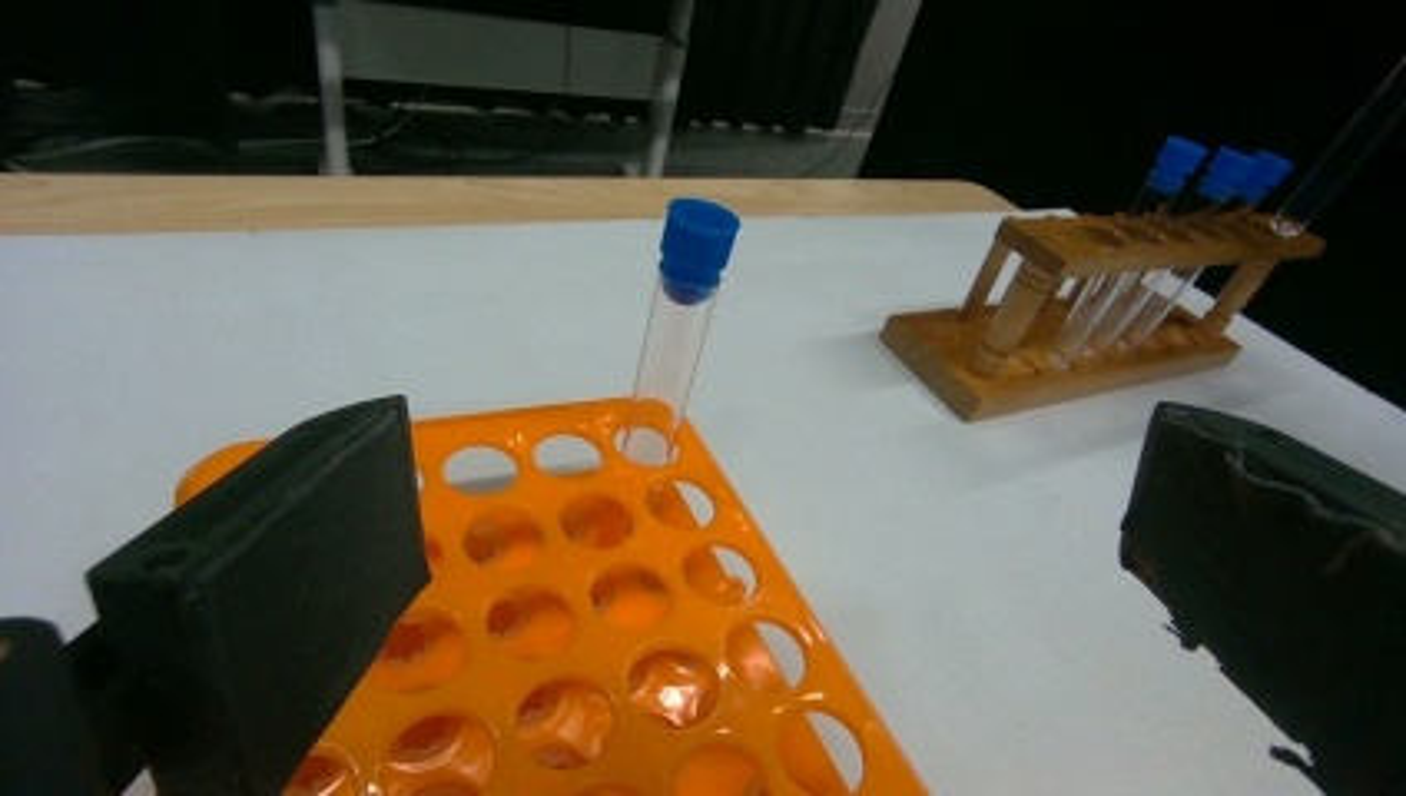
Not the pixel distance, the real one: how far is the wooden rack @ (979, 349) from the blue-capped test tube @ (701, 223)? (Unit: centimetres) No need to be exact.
Approximately 22cm
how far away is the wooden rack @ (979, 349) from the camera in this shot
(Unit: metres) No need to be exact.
Approximately 0.33m
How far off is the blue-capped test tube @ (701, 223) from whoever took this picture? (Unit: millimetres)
Approximately 157mm
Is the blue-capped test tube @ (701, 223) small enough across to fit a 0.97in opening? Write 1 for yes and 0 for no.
1
